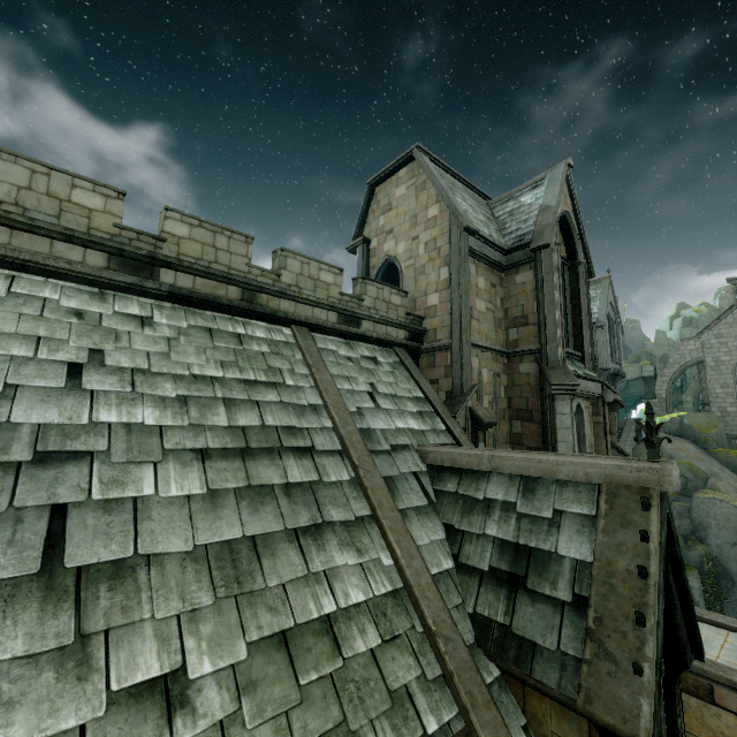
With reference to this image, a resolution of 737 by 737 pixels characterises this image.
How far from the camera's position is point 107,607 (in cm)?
415

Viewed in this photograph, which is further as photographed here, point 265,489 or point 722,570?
point 722,570

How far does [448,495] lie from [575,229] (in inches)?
528

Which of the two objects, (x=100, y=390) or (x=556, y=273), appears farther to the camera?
(x=556, y=273)

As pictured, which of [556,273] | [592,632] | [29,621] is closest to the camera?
[29,621]

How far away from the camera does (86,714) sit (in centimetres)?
352

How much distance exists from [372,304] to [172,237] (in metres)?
6.27

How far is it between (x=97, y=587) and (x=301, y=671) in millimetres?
2647

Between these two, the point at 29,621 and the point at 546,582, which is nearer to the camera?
the point at 29,621

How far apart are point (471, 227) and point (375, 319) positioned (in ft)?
15.4

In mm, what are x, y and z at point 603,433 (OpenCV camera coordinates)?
(9446, 2610, 14781)

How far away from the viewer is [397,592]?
243 inches

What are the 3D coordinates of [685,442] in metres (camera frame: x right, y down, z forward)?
(27.03, 6.33, 31.39)

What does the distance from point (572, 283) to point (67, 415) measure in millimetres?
17385

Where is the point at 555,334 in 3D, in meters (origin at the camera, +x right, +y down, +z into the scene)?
(6.69, -1.22, 13.18)

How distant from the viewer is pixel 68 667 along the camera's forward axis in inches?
145

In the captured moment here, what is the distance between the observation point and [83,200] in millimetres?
7684

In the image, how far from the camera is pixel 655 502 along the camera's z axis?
5.54 m

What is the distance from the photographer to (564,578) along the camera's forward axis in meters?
5.88

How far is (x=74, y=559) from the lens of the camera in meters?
4.32

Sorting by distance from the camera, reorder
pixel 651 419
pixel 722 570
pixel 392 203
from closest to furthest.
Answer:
1. pixel 651 419
2. pixel 392 203
3. pixel 722 570

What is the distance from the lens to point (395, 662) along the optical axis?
532 cm

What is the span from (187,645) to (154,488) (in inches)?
82.6
